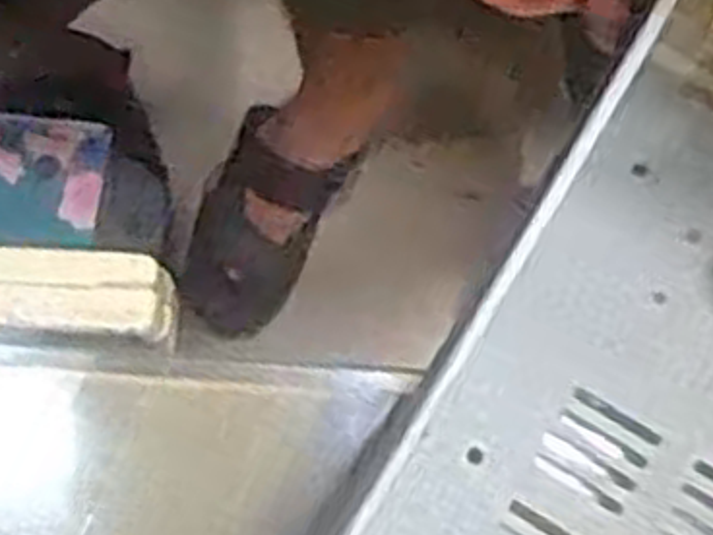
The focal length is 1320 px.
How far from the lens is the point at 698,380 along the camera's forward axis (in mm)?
372

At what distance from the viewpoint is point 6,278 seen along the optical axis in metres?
0.391

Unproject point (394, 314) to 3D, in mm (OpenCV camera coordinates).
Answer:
(37, 48, 1375)

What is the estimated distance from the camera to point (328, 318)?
53.43 inches

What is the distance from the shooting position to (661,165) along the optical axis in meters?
0.386

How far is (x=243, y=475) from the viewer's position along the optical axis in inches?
19.85

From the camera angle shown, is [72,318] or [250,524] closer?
[72,318]

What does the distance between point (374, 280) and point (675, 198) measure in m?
0.996

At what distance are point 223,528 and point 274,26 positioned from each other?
95.7cm

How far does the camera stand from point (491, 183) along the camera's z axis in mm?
1419

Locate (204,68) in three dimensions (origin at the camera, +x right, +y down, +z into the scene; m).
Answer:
(-0.160, -0.210, 1.383)

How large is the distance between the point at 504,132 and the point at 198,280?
34.2cm

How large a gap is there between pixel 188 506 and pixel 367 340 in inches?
34.25

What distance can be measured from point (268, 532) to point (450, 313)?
2.911 ft

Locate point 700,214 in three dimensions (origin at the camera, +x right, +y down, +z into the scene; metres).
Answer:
(0.094, -0.015, 0.384)

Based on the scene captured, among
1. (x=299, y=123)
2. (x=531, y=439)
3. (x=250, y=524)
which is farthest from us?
(x=299, y=123)

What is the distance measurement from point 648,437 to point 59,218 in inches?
22.93

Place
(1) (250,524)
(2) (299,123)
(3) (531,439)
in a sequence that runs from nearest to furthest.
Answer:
(3) (531,439) → (1) (250,524) → (2) (299,123)

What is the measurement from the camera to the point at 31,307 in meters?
0.388

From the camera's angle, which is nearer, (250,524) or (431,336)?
(250,524)

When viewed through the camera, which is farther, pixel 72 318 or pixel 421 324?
pixel 421 324

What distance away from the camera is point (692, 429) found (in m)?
0.369

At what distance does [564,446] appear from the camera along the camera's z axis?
36.4cm
